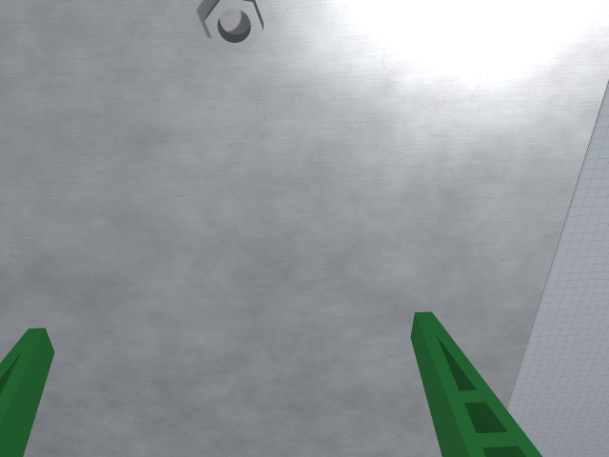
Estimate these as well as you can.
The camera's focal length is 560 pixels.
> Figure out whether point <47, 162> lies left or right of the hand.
Left.
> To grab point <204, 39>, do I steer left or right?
Left.
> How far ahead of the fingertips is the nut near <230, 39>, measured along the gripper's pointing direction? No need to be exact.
Approximately 27 centimetres.
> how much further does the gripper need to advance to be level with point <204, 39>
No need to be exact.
Approximately 28 centimetres.
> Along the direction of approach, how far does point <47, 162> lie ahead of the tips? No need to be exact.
Approximately 28 centimetres.
